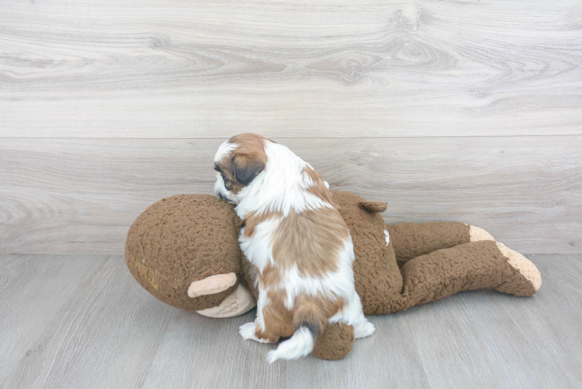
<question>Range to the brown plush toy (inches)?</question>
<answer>25.7</answer>
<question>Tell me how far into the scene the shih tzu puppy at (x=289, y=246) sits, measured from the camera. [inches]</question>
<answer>22.5</answer>
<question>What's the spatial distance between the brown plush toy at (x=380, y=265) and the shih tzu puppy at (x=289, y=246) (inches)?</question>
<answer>5.9</answer>
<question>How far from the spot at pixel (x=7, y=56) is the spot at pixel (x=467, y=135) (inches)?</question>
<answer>27.4</answer>
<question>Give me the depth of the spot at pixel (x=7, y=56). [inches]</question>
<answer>28.7</answer>
